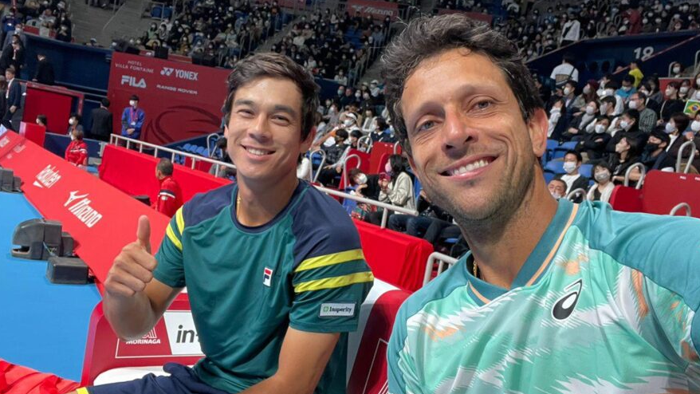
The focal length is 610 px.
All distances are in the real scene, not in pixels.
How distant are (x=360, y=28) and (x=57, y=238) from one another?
22.7 metres

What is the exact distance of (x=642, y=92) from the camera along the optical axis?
12382 mm

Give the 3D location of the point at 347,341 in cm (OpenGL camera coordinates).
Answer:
(-1, -52, -220)

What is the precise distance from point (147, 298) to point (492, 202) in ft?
4.76

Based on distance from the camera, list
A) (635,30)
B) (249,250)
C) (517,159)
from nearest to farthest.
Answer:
1. (517,159)
2. (249,250)
3. (635,30)

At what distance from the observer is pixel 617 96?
12770 millimetres

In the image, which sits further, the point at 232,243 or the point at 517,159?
the point at 232,243

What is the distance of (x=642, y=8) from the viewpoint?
21.6 m

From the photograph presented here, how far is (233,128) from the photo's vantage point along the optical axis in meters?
2.31

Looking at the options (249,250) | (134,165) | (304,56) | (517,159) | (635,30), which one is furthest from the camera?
(304,56)

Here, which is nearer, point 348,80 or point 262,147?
point 262,147

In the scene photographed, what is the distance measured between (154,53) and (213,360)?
20.1 m

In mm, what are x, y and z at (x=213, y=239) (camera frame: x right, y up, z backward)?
(-496, -155, -2237)

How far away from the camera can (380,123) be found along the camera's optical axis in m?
15.5

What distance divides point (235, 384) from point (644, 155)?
9.40 metres

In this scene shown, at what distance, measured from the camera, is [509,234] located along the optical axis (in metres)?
1.31

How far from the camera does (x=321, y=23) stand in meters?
26.8

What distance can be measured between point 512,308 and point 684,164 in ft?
30.3

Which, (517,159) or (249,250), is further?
(249,250)

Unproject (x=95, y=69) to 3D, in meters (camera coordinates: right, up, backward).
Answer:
(-8.62, 4.30, -21.09)

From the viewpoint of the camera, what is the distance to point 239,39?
25351mm

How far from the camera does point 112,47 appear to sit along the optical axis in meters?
21.7

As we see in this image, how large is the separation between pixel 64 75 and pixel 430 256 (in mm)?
19594
